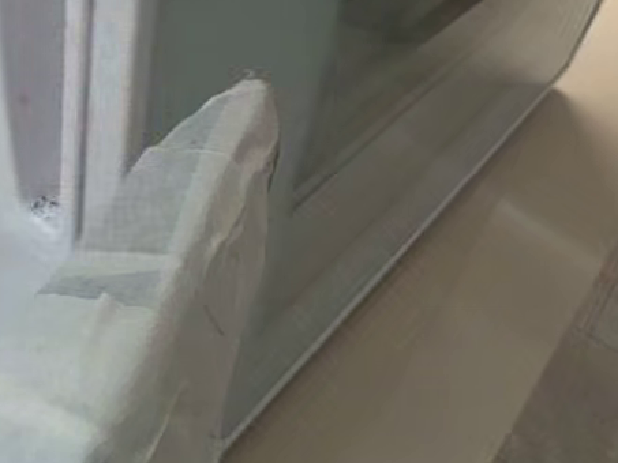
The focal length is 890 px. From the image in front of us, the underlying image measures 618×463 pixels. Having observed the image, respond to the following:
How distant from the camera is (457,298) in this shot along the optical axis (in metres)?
0.42

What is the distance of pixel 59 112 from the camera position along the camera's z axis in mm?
161

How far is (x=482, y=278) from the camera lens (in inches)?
16.83

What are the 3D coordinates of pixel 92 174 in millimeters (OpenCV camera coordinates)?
(-36, -10, 167)

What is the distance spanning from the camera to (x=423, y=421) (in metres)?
0.37

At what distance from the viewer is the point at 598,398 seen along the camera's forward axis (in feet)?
4.83

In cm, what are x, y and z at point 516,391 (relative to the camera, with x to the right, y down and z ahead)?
(9.1, 7.0, 39.0)

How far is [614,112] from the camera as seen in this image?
533 millimetres

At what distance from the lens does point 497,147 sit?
476 mm

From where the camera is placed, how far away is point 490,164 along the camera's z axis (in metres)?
0.48

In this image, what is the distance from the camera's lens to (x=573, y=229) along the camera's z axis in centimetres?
46.0
